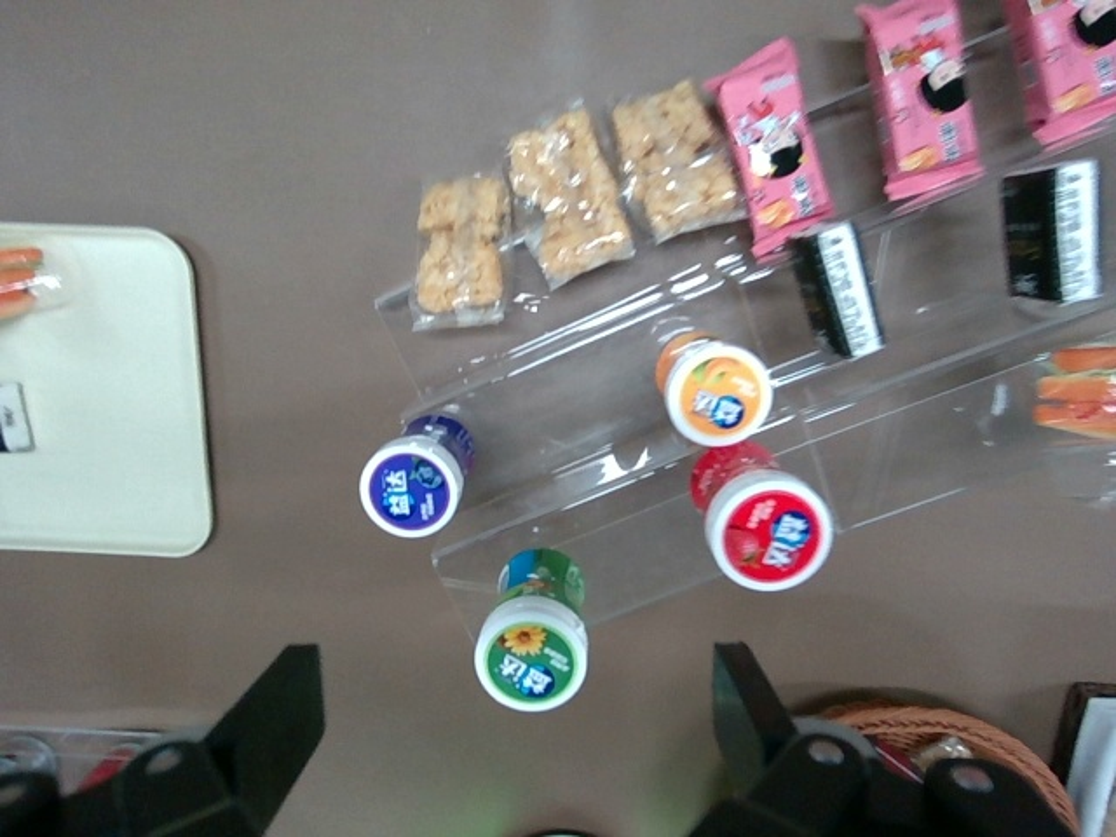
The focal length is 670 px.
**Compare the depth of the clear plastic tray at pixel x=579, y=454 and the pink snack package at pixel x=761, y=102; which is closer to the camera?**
The pink snack package

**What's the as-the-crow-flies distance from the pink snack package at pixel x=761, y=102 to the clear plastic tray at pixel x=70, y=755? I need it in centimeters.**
About 80.3 centimeters

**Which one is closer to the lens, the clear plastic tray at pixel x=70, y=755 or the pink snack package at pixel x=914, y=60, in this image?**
The pink snack package

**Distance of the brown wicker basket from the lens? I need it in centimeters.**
About 53.6 centimeters

